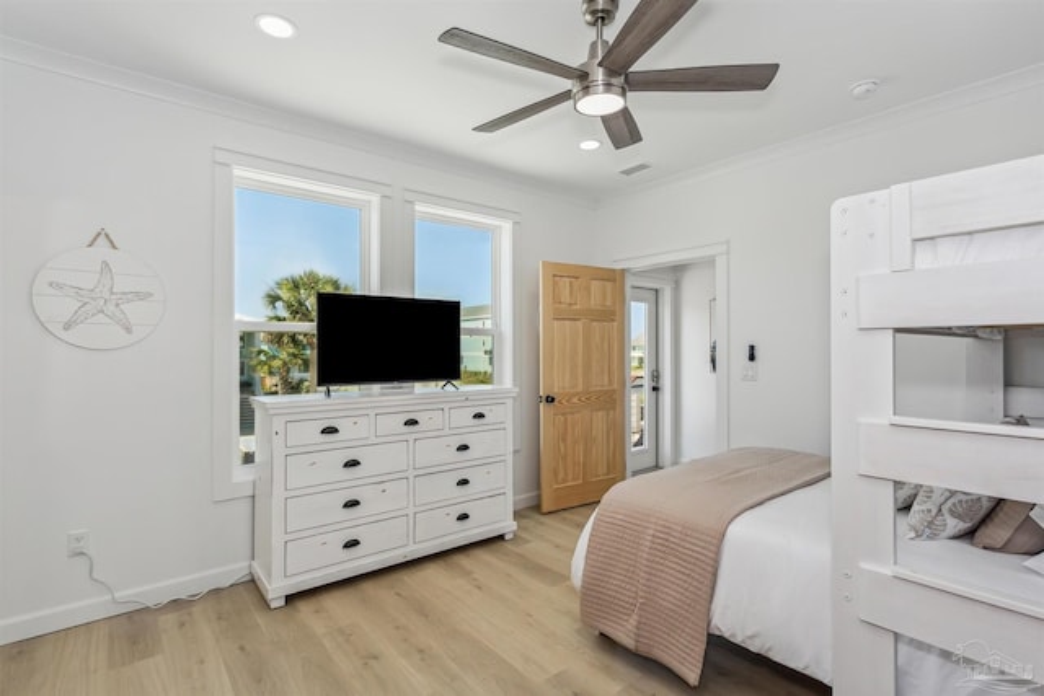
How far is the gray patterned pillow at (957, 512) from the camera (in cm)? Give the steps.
Edge pixels: (906, 536), (997, 501)
Actual size ≈ 30.9 cm
Size in the image = √((997 − 906)² + (536 − 501)²) = 97 px
Focal length ≈ 500 px
Distance from the camera = focal length × actual size / size in the image = 500 × 30.9 / 97 = 159.3 cm
